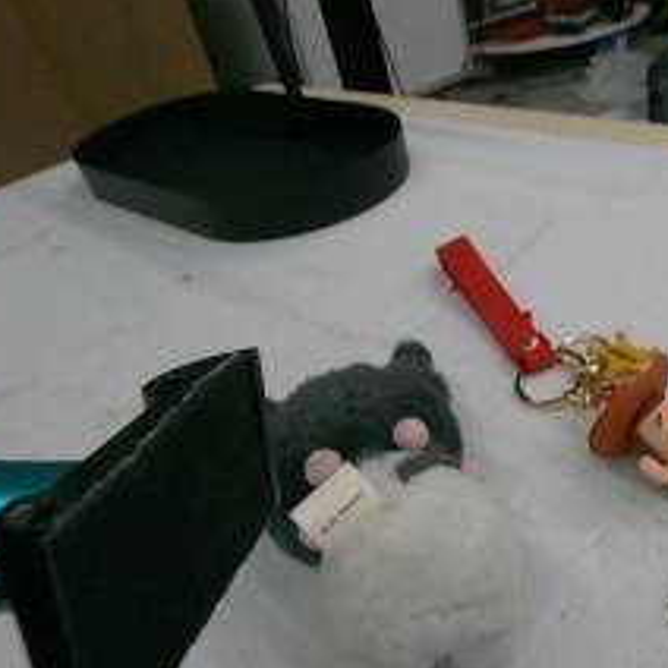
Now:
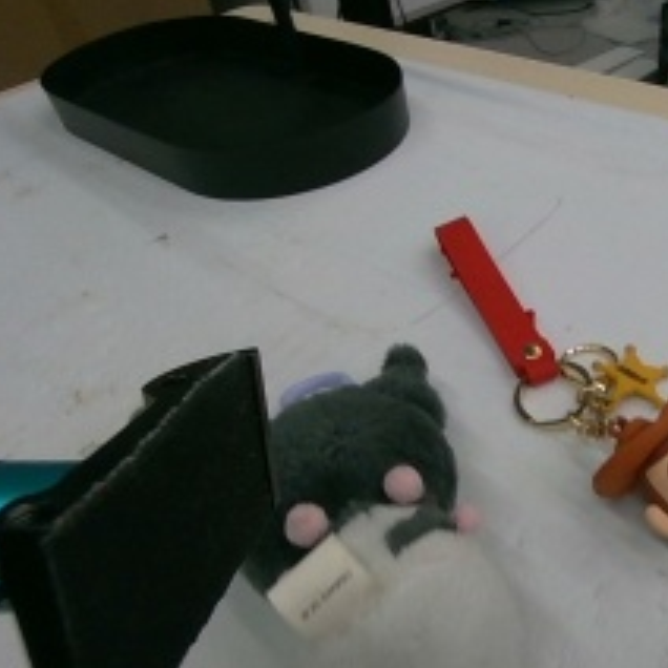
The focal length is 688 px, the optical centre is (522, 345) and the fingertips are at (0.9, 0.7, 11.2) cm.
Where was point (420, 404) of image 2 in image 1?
[426, 380]
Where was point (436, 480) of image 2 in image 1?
[442, 437]
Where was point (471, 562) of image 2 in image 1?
[474, 490]
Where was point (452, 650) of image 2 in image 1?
[458, 558]
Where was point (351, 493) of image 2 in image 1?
[364, 443]
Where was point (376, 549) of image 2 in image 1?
[387, 479]
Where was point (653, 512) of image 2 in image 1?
[646, 461]
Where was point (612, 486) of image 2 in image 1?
[607, 444]
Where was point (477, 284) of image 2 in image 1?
[477, 291]
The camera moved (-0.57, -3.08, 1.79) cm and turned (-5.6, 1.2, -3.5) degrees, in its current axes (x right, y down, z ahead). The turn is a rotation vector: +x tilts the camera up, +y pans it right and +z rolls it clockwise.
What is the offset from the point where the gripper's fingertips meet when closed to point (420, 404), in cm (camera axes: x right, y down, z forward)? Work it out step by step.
Same point in image 1: (426, 380)
Lens distortion: small
Corrected for the turn = (426, 380) rotated by (5.6, -1.2, 3.5) degrees = (411, 306)
Disparity in y = 306 − 404 = -98 px
Pixels from centre = 306 − 345 = -39 px
Depth = (focal length × move down − pixels from centre × move ahead) / disparity = (688 × (-3.08) − (-39) × 1.79) / (-98) = (-2119.04 − (-69.81)) / (-98) = -2049.23 / (-98) = 20.9 cm
Right of the camera = (x − centre x) × depth / focal length = (420 − 522) × 20.9 / 688 = -3.1 cm
Down from the camera = (y − centre y) × depth / focal length = (404 − 345) × 20.9 / 688 = 1.8 cm
Offset = (right, down, depth) − fingertips = (-3.1, 1.8, 20.9) − (0.9, 0.7, 11.2) = (-4.0, 1.1, 9.7) cm
If I closed now, would that point be between the fingertips? no
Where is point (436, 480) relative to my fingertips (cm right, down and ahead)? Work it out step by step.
Same point in image 1: (442, 437)
Lens distortion: small
Corrected for the turn = (442, 437) rotated by (5.6, -1.2, 3.5) degrees = (425, 364)
Disparity in y = 364 − 480 = -116 px
Pixels from centre = 364 − 345 = 19 px
Depth = (focal length × move down − pixels from centre × move ahead) / disparity = (688 × (-3.08) − 19 × 1.79) / (-116) = (-2119.04 − 34.01) / (-116) = -2153.05 / (-116) = 18.6 cm
Right of the camera = (x − centre x) × depth / focal length = (436 − 522) × 18.6 / 688 = -2.3 cm
Down from the camera = (y − centre y) × depth / focal length = (480 − 345) × 18.6 / 688 = 3.6 cm
Offset = (right, down, depth) − fingertips = (-2.3, 3.6, 18.6) − (0.9, 0.7, 11.2) = (-3.2, 2.9, 7.4) cm
If I closed now, would that point be between the fingertips? no
